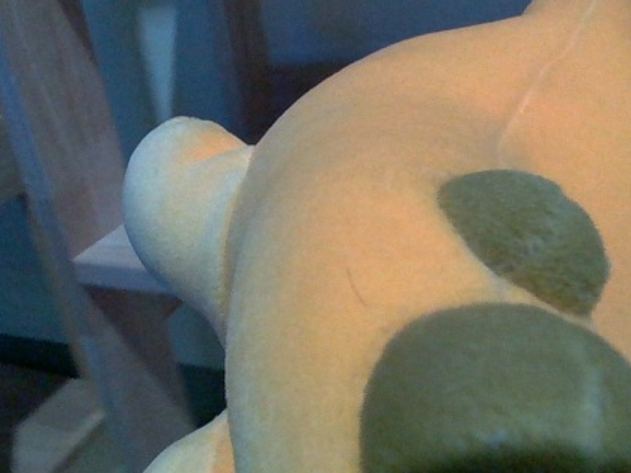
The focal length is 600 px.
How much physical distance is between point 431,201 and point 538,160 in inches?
1.58

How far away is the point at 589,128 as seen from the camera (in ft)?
0.360

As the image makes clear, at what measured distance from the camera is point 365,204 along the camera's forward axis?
0.237ft

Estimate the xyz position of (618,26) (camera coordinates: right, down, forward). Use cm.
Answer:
(6.8, -4.7, 13.0)

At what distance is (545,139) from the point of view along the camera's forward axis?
106mm

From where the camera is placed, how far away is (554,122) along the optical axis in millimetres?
109

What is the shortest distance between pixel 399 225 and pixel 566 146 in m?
0.054

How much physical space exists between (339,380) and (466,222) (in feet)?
0.075

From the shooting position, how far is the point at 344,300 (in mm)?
66

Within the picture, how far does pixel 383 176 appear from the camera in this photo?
76 millimetres

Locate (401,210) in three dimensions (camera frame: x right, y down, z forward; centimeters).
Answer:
(1.0, -0.3, 7.0)

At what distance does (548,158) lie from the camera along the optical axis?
0.103 meters

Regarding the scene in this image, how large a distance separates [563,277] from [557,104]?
58mm

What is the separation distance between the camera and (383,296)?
0.064m
